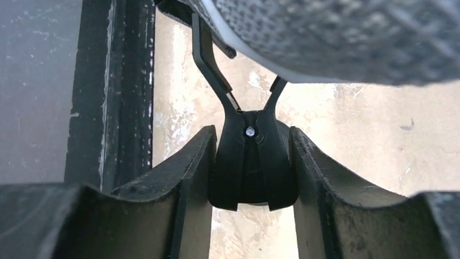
the black clip from gripper fingertips:
1 inch
